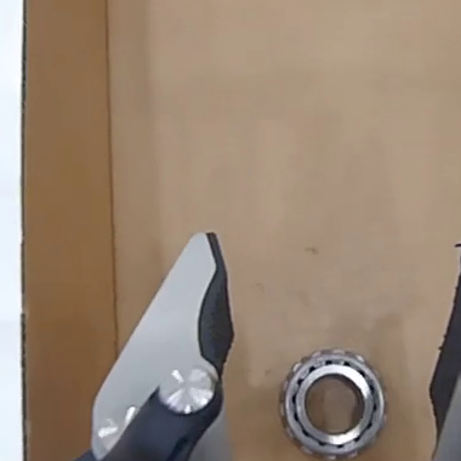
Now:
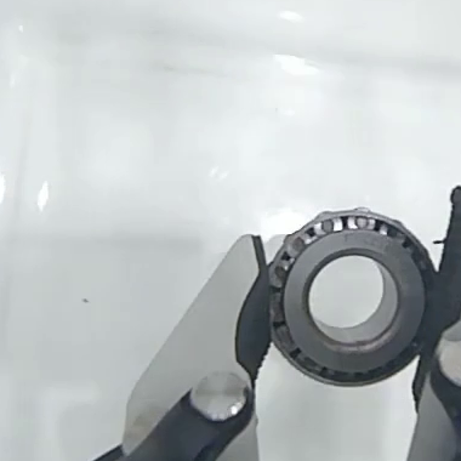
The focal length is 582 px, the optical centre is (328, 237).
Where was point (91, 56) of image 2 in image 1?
out of view
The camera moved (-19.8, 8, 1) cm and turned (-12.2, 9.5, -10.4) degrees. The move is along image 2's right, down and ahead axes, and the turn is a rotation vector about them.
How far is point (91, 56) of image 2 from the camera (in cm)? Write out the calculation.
In image 1: out of view, so can't triangulate
Depth by eye ≈ 16.0 cm
